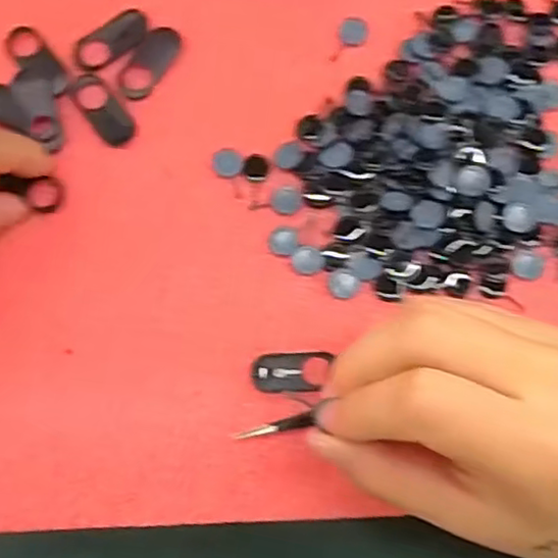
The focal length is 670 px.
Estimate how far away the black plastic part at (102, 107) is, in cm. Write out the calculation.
Edge pixels: (77, 76), (128, 144)
Physical size ~ 3.2 cm
Apparent size = sqrt((128 - 77)**2 + (144 - 76)**2) = 85 px
Distance = focal length * physical size / apparent size = 670 * 3.2 / 85 = 25.2 cm
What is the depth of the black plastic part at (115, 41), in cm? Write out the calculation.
Edge pixels: (75, 65), (147, 19)
Physical size ~ 3.3 cm
Apparent size = sqrt((147 - 75)**2 + (65 - 19)**2) = 85 px
Distance = focal length * physical size / apparent size = 670 * 3.3 / 85 = 26.0 cm
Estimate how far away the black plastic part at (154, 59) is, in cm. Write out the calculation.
Edge pixels: (176, 31), (123, 96)
Physical size ~ 3.2 cm
Apparent size = sqrt((176 - 123)**2 + (96 - 31)**2) = 84 px
Distance = focal length * physical size / apparent size = 670 * 3.2 / 84 = 25.5 cm
